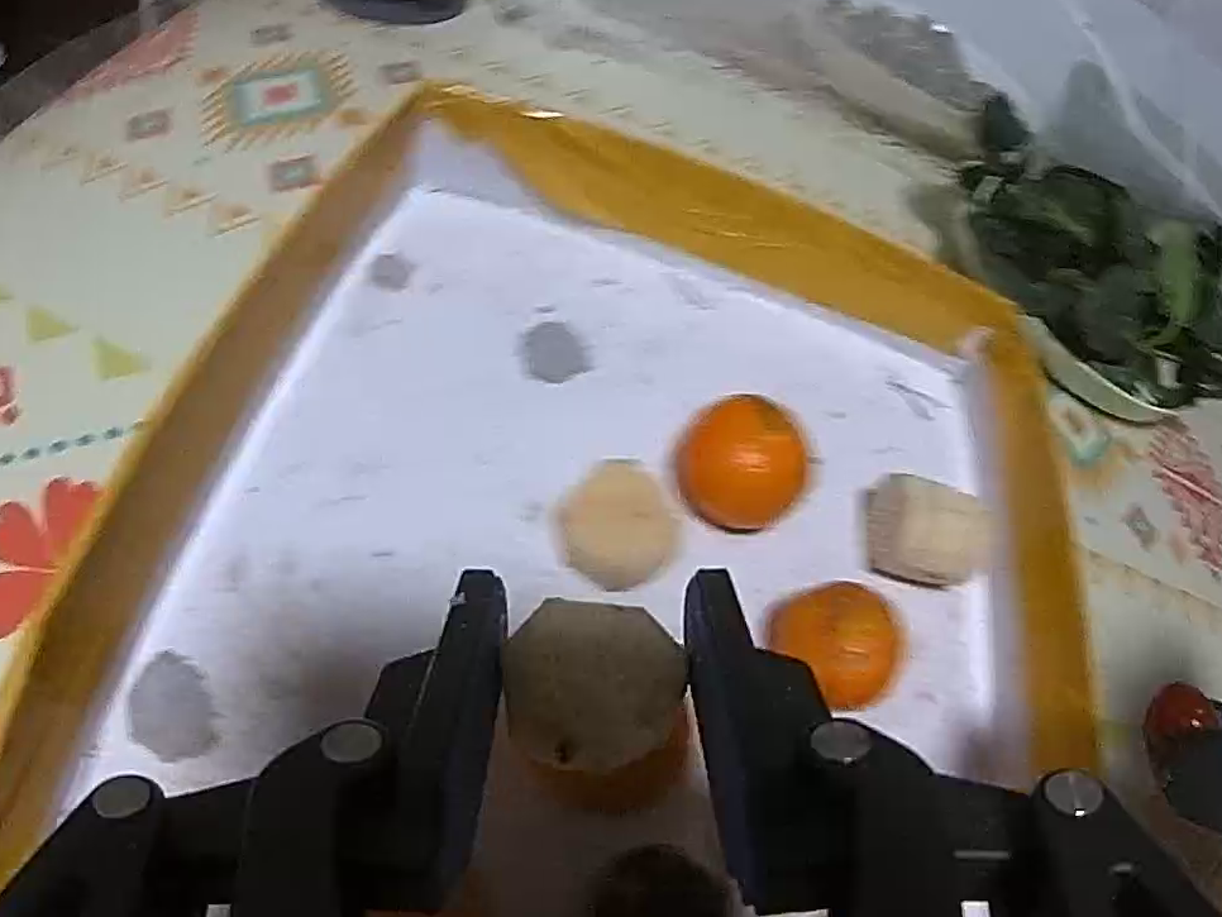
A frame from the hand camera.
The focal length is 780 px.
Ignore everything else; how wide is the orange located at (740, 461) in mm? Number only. 36
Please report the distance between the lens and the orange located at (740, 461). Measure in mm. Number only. 196
